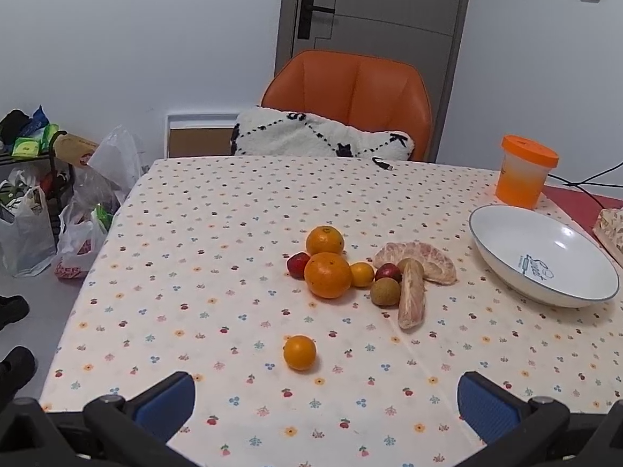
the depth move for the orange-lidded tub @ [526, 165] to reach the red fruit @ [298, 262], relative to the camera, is closer
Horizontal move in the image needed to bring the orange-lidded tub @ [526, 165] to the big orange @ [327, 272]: left.
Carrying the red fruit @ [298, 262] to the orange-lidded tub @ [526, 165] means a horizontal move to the right in the frame.
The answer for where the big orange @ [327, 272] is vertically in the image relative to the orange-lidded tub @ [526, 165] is down.
